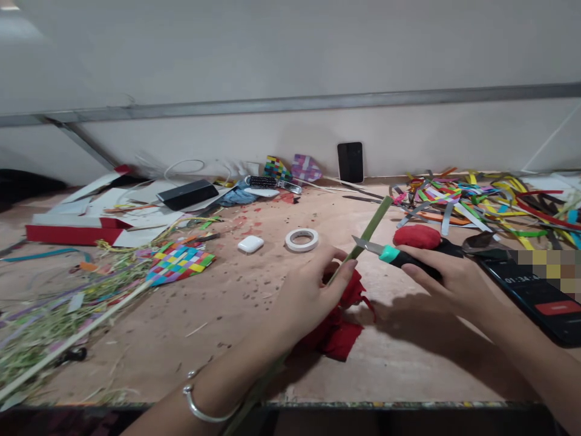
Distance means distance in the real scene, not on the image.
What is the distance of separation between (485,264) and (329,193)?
420 millimetres

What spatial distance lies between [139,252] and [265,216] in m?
0.269

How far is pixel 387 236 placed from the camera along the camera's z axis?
377mm

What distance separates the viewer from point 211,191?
61.8 centimetres

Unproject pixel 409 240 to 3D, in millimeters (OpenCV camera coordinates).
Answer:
(223, 56, 320)

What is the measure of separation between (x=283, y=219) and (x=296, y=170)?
0.237 m

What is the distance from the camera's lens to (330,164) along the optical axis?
0.583 m

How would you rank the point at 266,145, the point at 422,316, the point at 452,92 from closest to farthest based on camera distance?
1. the point at 422,316
2. the point at 452,92
3. the point at 266,145

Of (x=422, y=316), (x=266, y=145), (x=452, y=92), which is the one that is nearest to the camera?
(x=422, y=316)

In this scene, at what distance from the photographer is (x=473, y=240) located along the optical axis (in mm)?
307

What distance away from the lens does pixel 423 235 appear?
32.0 cm

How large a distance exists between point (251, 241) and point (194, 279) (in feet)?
0.418

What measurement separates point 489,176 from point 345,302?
0.673 m

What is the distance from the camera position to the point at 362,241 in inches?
7.85

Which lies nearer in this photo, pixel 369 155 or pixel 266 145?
pixel 369 155

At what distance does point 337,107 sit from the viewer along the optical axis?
451 mm

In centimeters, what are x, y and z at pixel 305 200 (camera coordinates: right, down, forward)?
(4.7, -6.7, 54.8)

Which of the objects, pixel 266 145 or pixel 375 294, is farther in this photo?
pixel 266 145

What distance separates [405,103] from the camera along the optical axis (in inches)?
15.92

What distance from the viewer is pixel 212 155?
26.42 inches

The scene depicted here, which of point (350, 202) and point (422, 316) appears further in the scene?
point (350, 202)

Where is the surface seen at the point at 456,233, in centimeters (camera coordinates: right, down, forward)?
(35.3, 4.3, 34.2)

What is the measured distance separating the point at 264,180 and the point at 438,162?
548 millimetres
